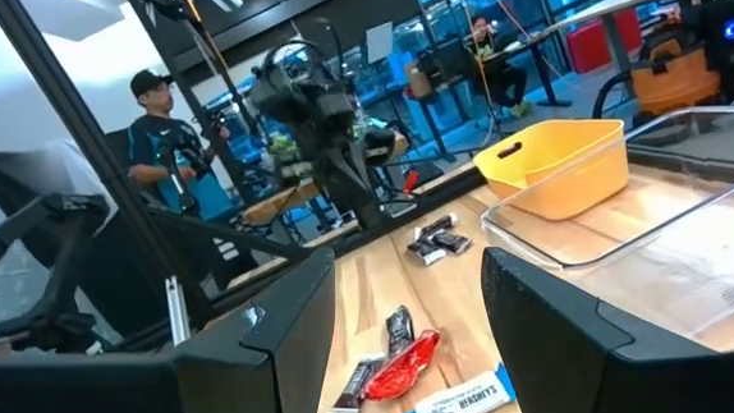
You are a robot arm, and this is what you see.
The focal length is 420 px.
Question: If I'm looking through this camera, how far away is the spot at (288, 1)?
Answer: 4.001 m.

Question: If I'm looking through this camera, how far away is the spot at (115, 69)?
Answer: 2.936 m.

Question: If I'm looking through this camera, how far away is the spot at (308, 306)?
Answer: 0.076 m.

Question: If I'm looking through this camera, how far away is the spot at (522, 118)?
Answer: 4.289 m.

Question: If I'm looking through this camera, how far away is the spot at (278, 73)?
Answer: 0.565 m.

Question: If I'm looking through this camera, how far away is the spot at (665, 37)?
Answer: 2.601 m.

